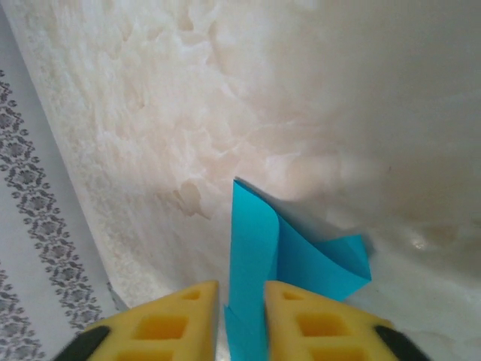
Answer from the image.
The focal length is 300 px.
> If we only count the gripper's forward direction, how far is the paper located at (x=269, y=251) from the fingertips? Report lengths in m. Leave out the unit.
0.046
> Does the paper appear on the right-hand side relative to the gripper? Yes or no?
Yes.
